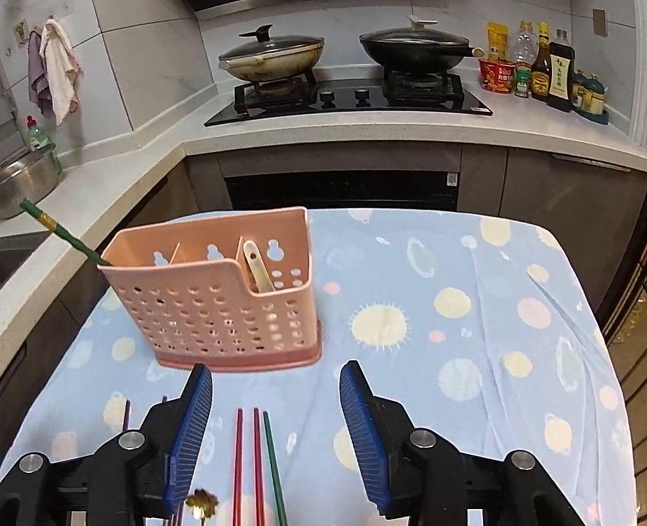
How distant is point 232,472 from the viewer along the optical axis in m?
0.255

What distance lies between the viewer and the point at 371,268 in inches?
17.55

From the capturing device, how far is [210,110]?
40.46 inches

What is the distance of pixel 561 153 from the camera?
0.672m

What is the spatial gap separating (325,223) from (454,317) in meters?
0.223

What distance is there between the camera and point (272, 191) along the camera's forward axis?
88.1 centimetres

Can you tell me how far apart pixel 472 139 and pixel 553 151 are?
0.219 metres

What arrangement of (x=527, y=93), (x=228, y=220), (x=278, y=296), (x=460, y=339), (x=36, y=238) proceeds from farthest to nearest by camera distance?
(x=527, y=93) → (x=36, y=238) → (x=460, y=339) → (x=228, y=220) → (x=278, y=296)

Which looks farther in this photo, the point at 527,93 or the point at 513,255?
the point at 527,93

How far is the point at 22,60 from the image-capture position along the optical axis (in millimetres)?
616

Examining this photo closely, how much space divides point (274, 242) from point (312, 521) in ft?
0.805

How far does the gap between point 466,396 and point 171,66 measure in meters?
1.169

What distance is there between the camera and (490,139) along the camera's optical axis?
69.5 centimetres

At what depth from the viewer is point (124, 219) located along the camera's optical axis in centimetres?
60.4

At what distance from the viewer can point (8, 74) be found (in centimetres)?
63.9

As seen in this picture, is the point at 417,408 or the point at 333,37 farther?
the point at 333,37

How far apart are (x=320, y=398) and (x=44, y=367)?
1.446 feet

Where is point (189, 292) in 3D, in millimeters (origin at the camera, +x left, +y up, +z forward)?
(108, -23, 268)

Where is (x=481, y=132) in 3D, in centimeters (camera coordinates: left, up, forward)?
(-35.7, 29.2, 68.9)

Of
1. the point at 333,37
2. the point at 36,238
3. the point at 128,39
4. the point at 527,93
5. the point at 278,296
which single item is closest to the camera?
the point at 278,296

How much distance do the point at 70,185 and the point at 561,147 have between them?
1.217 meters

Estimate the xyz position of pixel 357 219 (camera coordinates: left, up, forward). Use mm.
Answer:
(-49, 61, 493)

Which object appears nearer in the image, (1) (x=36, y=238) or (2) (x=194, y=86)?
(1) (x=36, y=238)
